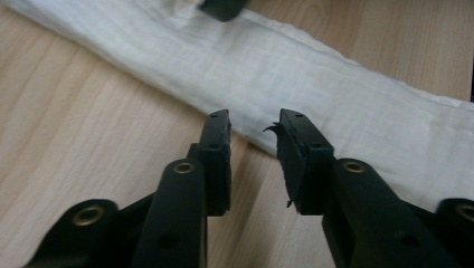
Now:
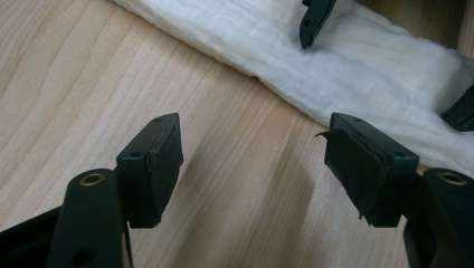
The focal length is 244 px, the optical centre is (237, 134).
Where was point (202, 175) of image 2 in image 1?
hidden
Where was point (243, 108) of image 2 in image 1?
hidden
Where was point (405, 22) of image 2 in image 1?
[360, 53]
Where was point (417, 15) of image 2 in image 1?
[372, 44]
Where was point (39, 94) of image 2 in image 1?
[0, 140]
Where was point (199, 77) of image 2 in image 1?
[161, 116]
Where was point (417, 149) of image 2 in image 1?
hidden
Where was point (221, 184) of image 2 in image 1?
hidden
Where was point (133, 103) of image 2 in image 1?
[96, 145]
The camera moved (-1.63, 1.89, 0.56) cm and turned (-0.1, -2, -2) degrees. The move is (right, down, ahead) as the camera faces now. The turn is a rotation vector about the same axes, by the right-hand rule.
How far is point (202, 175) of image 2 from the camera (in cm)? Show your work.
Match in image 1: hidden, so can't triangulate
Estimated depth ≈ 11.2 cm
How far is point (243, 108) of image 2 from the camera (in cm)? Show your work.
Match in image 1: hidden, so can't triangulate
Estimated depth ≈ 12.4 cm
